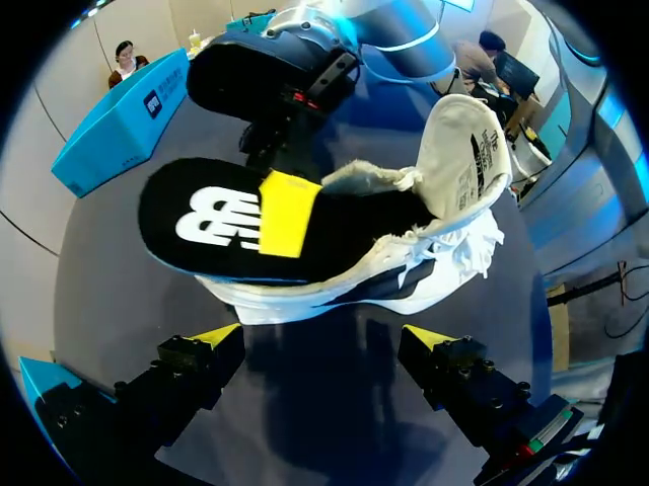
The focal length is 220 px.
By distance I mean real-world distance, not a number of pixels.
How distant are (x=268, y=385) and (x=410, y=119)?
44.5 cm

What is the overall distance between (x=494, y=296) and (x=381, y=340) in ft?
0.53

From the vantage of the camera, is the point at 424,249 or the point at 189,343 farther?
the point at 424,249

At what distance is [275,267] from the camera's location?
0.321 feet

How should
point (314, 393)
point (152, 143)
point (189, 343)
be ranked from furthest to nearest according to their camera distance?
point (152, 143) > point (314, 393) > point (189, 343)

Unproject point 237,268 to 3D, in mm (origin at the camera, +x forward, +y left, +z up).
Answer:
(88, 37, -9)

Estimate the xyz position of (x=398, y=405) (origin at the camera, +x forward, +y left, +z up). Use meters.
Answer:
(0.159, -0.074, -0.154)

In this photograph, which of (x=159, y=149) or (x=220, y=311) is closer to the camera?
(x=220, y=311)

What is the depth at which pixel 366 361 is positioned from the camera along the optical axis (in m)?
0.18

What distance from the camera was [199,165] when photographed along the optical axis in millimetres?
80

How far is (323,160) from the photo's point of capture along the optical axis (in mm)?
266

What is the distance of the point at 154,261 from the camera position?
20.7 cm

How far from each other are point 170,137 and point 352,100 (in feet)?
1.18

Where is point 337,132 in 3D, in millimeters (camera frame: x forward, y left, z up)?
(291, -22, 176)

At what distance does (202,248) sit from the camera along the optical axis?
79 mm

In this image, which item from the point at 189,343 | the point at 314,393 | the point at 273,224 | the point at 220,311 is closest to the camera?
the point at 189,343

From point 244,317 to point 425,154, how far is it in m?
0.19

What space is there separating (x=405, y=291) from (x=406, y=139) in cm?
25.7

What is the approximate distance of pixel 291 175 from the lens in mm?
92

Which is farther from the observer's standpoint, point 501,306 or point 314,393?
point 501,306

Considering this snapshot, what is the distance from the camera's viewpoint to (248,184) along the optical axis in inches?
3.71

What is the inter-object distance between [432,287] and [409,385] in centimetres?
10.4

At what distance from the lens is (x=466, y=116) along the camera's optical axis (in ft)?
0.23
